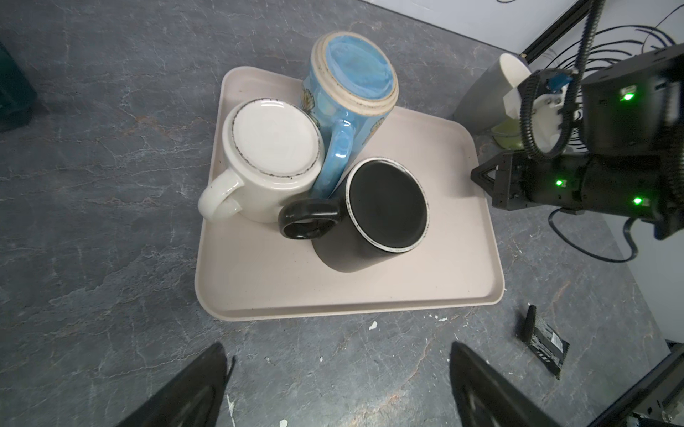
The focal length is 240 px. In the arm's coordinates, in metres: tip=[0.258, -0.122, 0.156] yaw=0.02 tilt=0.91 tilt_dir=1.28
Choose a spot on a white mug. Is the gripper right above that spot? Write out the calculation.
White mug: at (273, 148)
Where the gripper would land: (277, 335)
Error right in the image ≈ -0.028 m
Error up in the image ≈ 0.132 m
Image right, in the arm's axes = (cos(yaw), sin(yaw)) = (cos(0.02), sin(0.02)) = (1.000, 0.020)
Image up, in the arm's axes = (-sin(yaw), cos(yaw)) = (-0.020, 1.000)
Move = error right * image right + error up * image up = -0.028 * (1.000, 0.020) + 0.132 * (-0.020, 1.000) = (-0.031, 0.131) m
Goal = tip + move = (0.258, -0.122) + (-0.031, 0.131) = (0.227, 0.009) m
Distance to move = sqrt((-0.031)^2 + 0.131^2) = 0.135 m
Lined up (within 0.02 m)? 0.135 >= 0.02, so no
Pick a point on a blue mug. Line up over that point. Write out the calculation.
Blue mug: at (352, 96)
Where the gripper would land: (277, 335)
Error right in the image ≈ 0.025 m
Error up in the image ≈ 0.171 m
Image right, in the arm's axes = (cos(yaw), sin(yaw)) = (cos(0.02), sin(0.02)) = (1.000, 0.020)
Image up, in the arm's axes = (-sin(yaw), cos(yaw)) = (-0.020, 1.000)
Move = error right * image right + error up * image up = 0.025 * (1.000, 0.020) + 0.171 * (-0.020, 1.000) = (0.022, 0.172) m
Goal = tip + move = (0.258, -0.122) + (0.022, 0.172) = (0.280, 0.050) m
Distance to move = sqrt(0.022^2 + 0.172^2) = 0.173 m
Already lined up (within 0.02 m)? 0.173 >= 0.02, so no
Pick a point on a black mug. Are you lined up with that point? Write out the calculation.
Black mug: at (385, 206)
Where the gripper would land: (277, 335)
Error right in the image ≈ 0.063 m
Error up in the image ≈ 0.093 m
Image right, in the arm's axes = (cos(yaw), sin(yaw)) = (cos(0.02), sin(0.02)) = (1.000, 0.020)
Image up, in the arm's axes = (-sin(yaw), cos(yaw)) = (-0.020, 1.000)
Move = error right * image right + error up * image up = 0.063 * (1.000, 0.020) + 0.093 * (-0.020, 1.000) = (0.061, 0.094) m
Goal = tip + move = (0.258, -0.122) + (0.061, 0.094) = (0.319, -0.028) m
Distance to move = sqrt(0.061^2 + 0.094^2) = 0.112 m
Lined up (within 0.02 m)? 0.112 >= 0.02, so no
